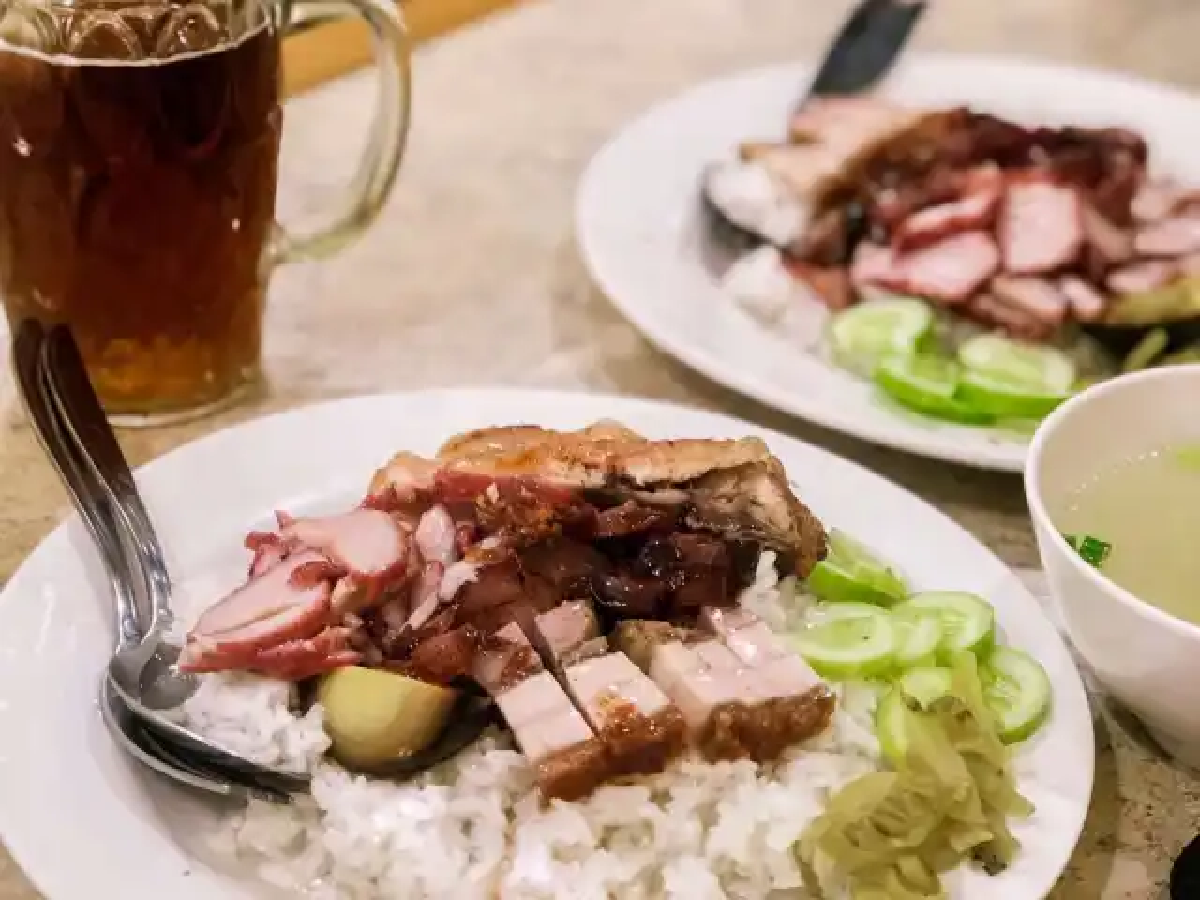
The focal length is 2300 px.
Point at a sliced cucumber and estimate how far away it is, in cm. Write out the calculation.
Location: (1019, 362)
Opposite edges: (959, 347), (1073, 375)
Size in the image = √((1073 - 959)² + (375 - 347)²) = 117 px
Physical size ≈ 3.8 cm
Depth = focal length · physical size / size in the image = 2300 · 3.8 / 117 = 74.7 cm
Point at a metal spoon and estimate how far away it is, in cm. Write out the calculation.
Location: (119, 546)
Opposite edges: (29, 321), (227, 779)
Size in the image = √((227 - 29)² + (779 - 321)²) = 499 px
Physical size ≈ 13.0 cm
Depth = focal length · physical size / size in the image = 2300 · 13.0 / 499 = 59.9 cm
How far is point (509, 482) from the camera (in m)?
0.590
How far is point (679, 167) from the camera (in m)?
0.857
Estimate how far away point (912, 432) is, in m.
0.683
